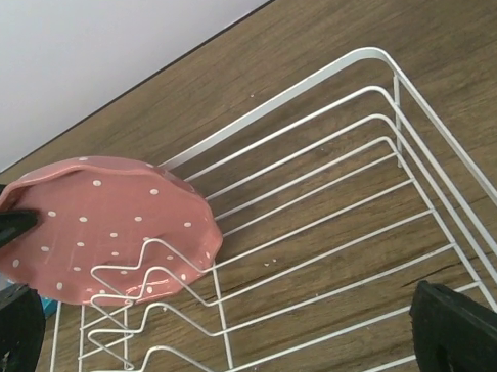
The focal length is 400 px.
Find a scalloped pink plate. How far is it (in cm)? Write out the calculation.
Pixel: (100, 205)
Edges: (30, 230), (219, 230)
Size in the image = 219 − 30 = 189 px
Real size ≈ 15.6 cm
Distance from the camera = focal length × real size / size in the image = 400 × 15.6 / 189 = 33.0 cm
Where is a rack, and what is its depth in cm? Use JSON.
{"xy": [491, 277], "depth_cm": 27.7}
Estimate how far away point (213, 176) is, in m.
0.472
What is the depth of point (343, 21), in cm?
49.4
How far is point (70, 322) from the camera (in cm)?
46.7
